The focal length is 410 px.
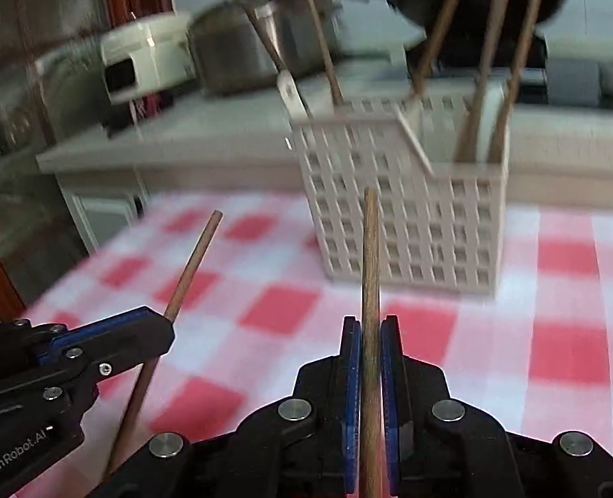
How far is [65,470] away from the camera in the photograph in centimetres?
22.3

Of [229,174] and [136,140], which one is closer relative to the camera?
[229,174]

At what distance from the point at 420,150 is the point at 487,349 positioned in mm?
138

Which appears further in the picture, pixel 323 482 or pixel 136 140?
pixel 136 140

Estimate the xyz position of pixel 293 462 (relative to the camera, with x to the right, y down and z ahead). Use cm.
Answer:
(-0.4, 4.1, 7.1)

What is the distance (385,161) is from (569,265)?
0.604ft

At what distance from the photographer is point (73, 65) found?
99.0 centimetres

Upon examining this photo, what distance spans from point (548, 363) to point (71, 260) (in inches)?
50.02

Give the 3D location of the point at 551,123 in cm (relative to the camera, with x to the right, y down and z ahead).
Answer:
(22.6, -11.8, 32.0)

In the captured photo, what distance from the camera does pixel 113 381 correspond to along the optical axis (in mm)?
294

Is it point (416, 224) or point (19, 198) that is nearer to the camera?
point (416, 224)

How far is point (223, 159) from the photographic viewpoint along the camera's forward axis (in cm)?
51.7

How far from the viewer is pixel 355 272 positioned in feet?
1.077

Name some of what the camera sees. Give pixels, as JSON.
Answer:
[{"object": "glass door", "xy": [1, 58]}]

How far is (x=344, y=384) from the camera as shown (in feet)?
0.290

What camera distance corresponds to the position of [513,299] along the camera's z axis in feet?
0.911

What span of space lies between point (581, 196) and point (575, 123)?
0.076m

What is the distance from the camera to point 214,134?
50.6 centimetres
